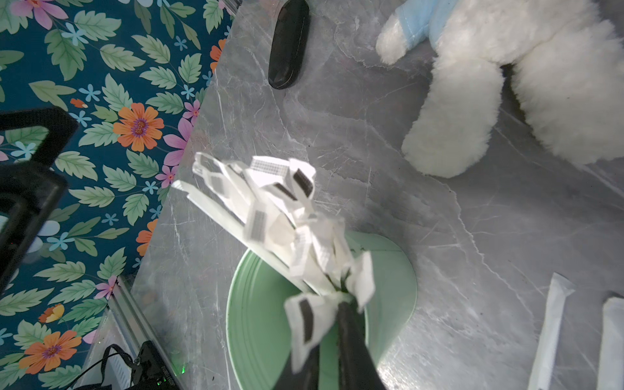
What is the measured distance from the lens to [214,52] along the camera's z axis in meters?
0.599

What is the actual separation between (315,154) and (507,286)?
261mm

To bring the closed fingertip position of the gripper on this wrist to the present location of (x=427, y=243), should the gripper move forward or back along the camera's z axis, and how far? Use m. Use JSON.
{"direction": "forward", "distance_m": 0.142}

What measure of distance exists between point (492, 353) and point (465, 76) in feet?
0.755

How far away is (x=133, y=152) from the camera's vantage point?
0.523 metres

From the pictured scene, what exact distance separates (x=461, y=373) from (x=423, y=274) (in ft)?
0.273

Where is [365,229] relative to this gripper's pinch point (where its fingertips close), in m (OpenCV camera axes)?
(0.053, -0.004, 0.179)

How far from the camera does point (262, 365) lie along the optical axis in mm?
145

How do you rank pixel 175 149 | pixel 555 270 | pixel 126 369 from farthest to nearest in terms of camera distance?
pixel 175 149 > pixel 126 369 > pixel 555 270

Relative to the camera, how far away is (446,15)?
0.190 meters

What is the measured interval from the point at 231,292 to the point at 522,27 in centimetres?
28.0

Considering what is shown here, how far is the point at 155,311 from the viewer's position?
1.511 ft

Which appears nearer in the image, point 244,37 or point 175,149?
point 244,37

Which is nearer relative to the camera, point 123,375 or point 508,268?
point 508,268

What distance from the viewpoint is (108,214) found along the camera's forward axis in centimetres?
51.8

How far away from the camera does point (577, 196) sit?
18.8cm

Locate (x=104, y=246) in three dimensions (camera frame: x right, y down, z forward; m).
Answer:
(-0.527, 0.127, 0.528)

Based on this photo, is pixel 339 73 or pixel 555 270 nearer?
pixel 555 270

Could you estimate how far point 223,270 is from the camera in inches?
15.11

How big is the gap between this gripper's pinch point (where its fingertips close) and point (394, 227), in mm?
183

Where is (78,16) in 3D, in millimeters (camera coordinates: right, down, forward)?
(-451, -297, 404)

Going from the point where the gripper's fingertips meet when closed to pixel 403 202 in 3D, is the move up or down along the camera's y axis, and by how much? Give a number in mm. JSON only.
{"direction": "up", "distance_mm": 37}

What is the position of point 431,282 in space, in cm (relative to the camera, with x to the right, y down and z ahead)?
(11.4, 9.0, 22.8)

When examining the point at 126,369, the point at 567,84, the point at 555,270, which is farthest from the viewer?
the point at 126,369

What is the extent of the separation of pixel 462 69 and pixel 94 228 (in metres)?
0.745

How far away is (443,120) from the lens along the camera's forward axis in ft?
0.656

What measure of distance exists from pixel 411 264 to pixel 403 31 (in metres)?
0.230
